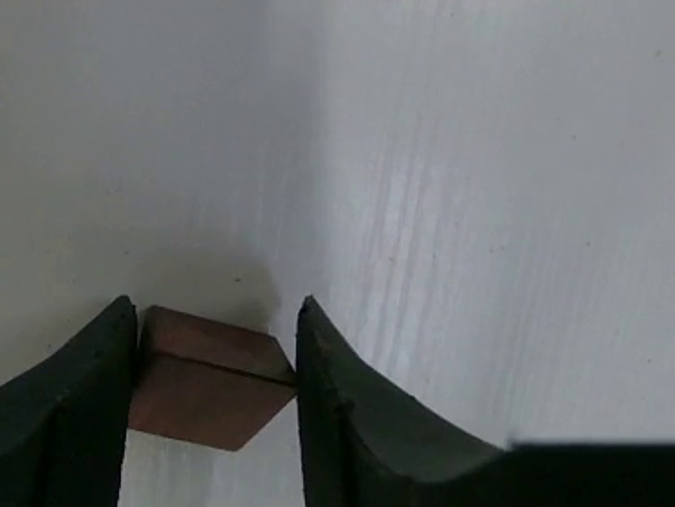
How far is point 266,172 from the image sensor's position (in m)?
0.152

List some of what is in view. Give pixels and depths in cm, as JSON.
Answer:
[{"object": "dark maroon block", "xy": [208, 383], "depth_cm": 14.1}]

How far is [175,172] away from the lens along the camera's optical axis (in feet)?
0.476

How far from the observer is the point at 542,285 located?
0.594 ft

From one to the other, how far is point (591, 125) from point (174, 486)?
0.424 feet

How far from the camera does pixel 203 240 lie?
5.92 inches

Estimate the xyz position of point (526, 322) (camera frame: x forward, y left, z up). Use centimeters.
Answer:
(18.2, -4.6, -1.7)

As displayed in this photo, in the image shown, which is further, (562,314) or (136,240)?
(562,314)

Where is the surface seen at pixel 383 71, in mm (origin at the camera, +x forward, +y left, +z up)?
(155, -10, 40)

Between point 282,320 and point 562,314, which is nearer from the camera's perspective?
point 282,320

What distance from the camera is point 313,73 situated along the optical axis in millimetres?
150

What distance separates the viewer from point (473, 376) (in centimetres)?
18.1

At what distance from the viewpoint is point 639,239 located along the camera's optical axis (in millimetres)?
187

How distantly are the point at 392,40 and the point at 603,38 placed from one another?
0.052 meters

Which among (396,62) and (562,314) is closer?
(396,62)

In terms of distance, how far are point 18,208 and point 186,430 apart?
0.192ft

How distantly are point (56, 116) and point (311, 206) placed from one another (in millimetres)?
57

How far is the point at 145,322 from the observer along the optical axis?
14.7 cm
